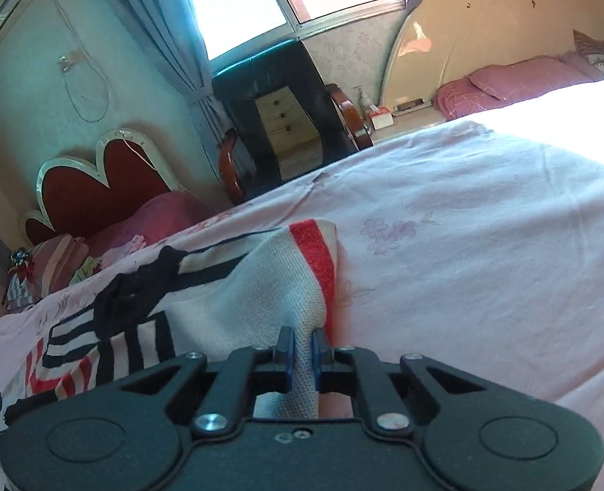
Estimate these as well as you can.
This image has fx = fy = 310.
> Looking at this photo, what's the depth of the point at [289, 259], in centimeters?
20.2
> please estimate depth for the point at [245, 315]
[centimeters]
19.6
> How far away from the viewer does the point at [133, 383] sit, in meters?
0.069
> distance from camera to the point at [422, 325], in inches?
6.3
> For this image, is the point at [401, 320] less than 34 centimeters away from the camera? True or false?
true
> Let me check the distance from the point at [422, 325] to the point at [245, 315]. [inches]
4.3
